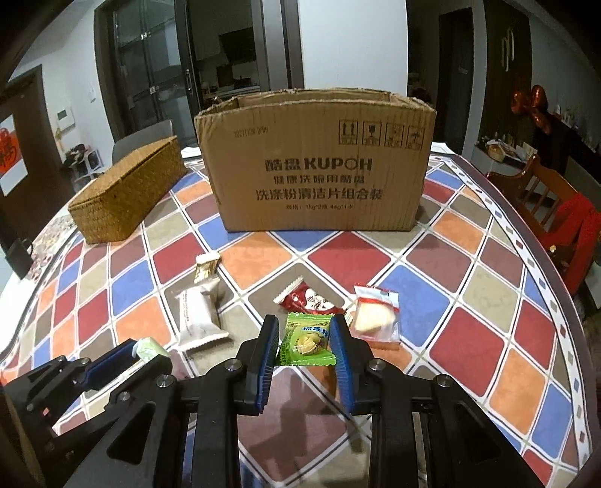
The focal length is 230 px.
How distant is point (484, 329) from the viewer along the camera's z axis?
16.4cm

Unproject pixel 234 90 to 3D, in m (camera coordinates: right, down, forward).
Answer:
(-1.010, -2.439, 2.600)

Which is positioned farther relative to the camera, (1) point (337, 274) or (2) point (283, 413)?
(1) point (337, 274)

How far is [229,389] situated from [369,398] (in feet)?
0.15

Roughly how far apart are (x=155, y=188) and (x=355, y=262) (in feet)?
1.27

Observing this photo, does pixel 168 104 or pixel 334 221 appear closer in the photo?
pixel 334 221

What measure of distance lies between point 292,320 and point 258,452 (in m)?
0.10

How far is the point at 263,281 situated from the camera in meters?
0.23

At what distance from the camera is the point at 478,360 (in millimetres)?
145

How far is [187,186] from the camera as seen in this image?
1.336ft

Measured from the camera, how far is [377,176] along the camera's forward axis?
0.696 ft

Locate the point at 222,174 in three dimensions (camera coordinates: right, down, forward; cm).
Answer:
(-8.5, -8.7, 21.9)

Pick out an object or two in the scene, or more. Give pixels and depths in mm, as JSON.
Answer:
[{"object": "red packet", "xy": [308, 300], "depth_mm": 185}, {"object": "green sachet", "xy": [304, 339], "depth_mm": 114}]

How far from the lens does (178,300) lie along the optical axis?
0.704ft

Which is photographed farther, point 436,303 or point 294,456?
point 436,303

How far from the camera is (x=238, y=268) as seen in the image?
0.24m

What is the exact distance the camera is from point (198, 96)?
3.793ft

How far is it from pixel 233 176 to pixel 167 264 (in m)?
0.14
